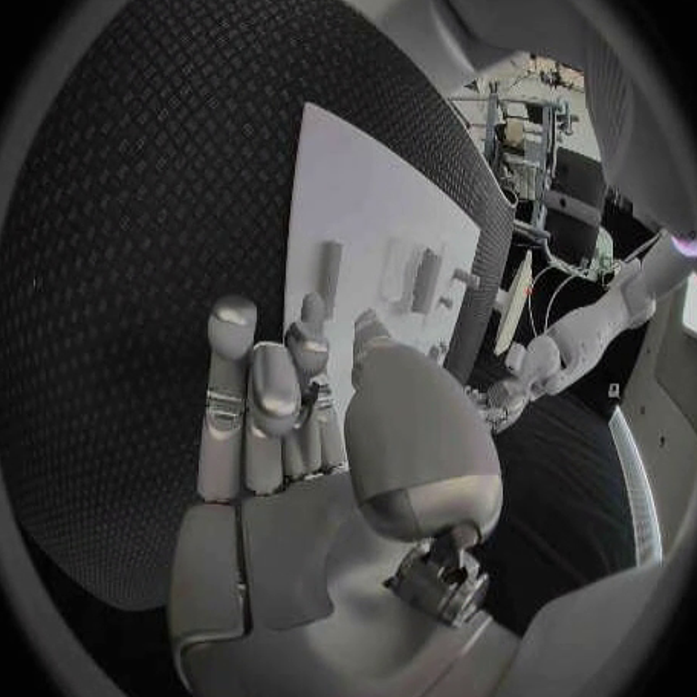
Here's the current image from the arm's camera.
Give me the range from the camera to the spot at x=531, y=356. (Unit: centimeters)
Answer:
approximately 34.8 centimeters
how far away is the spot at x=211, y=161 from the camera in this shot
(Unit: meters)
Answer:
approximately 0.090 meters
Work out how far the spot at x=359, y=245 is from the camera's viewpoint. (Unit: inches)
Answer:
approximately 7.1 inches
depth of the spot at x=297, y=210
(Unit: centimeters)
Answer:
approximately 13.2 centimeters
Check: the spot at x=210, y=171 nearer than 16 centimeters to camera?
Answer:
yes
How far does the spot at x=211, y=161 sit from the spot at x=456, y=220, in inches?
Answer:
approximately 12.4 inches
